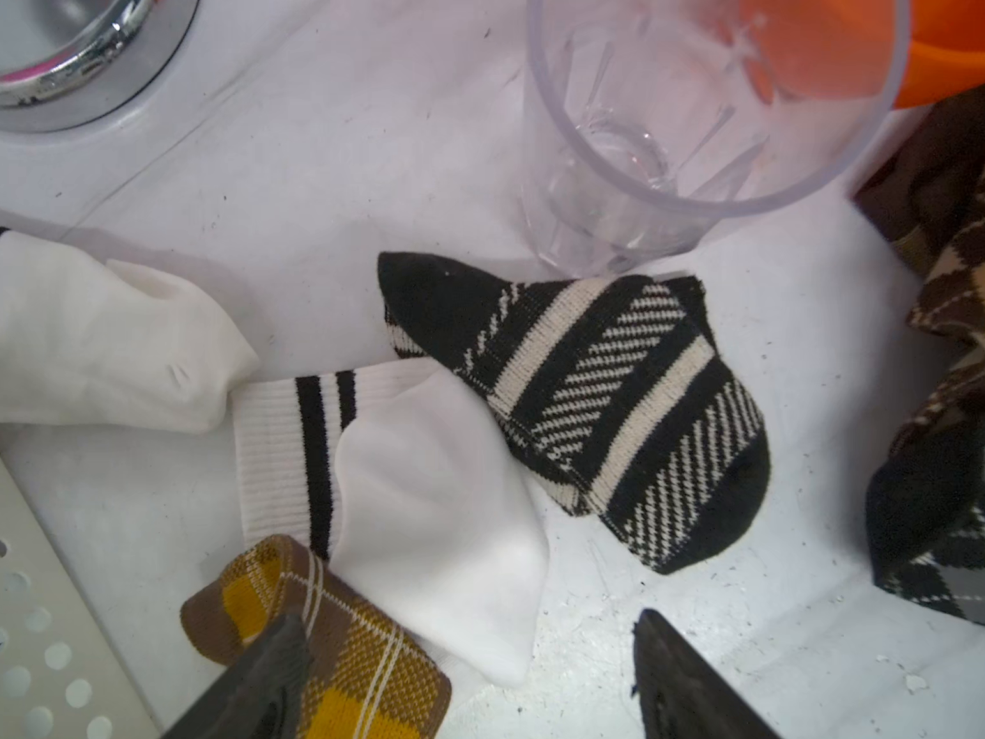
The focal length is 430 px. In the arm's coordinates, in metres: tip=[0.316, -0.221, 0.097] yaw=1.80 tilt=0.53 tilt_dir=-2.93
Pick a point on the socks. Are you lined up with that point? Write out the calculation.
Socks: at (603, 397)
Where the gripper would land: (451, 558)
Error right in the picture ≈ 0.053 m
Error up in the picture ≈ 0.049 m
Picture right, in the arm's axes = (cos(yaw), sin(yaw)) = (cos(1.80), sin(1.80)) = (-0.227, 0.974)
Picture up, in the arm's axes = (-sin(yaw), cos(yaw)) = (-0.974, -0.227)
Move = error right × picture right + error up × picture up = 0.053 × (-0.227, 0.974) + 0.049 × (-0.974, -0.227) = (-0.060, 0.040) m
New position = tip + move = (0.316, -0.221) + (-0.060, 0.040) = (0.256, -0.181) m
Distance to move = √((-0.060)² + 0.040²) = 0.072 m
Lined up (within 0.02 m)? 0.072 ≥ 0.02, so no
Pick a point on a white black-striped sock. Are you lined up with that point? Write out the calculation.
White black-striped sock: at (418, 519)
Where the gripper would land: (451, 558)
Error right in the picture ≈ -0.010 m
Error up in the picture ≈ 0.013 m
Picture right, in the arm's axes = (cos(yaw), sin(yaw)) = (cos(1.80), sin(1.80)) = (-0.227, 0.974)
Picture up, in the arm's axes = (-sin(yaw), cos(yaw)) = (-0.974, -0.227)
Move = error right × picture right + error up × picture up = -0.010 × (-0.227, 0.974) + 0.013 × (-0.974, -0.227) = (-0.010, -0.013) m
New position = tip + move = (0.316, -0.221) + (-0.010, -0.013) = (0.306, -0.234) m
Distance to move = √((-0.010)² + (-0.013)²) = 0.016 m
Lined up (within 0.02 m)? 0.016 < 0.02, so yes
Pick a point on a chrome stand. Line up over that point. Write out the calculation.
Chrome stand: at (18, 59)
Where the gripper would land: (451, 558)
Error right in the picture ≈ -0.164 m
Error up in the picture ≈ 0.171 m
Picture right, in the arm's axes = (cos(yaw), sin(yaw)) = (cos(1.80), sin(1.80)) = (-0.227, 0.974)
Picture up, in the arm's axes = (-sin(yaw), cos(yaw)) = (-0.974, -0.227)
Move = error right × picture right + error up × picture up = -0.164 × (-0.227, 0.974) + 0.171 × (-0.974, -0.227) = (-0.129, -0.199) m
New position = tip + move = (0.316, -0.221) + (-0.129, -0.199) = (0.187, -0.420) m
Distance to move = √((-0.129)² + (-0.199)²) = 0.237 m
Lined up before moving (within 0.02 m)? 0.237 ≥ 0.02, so no
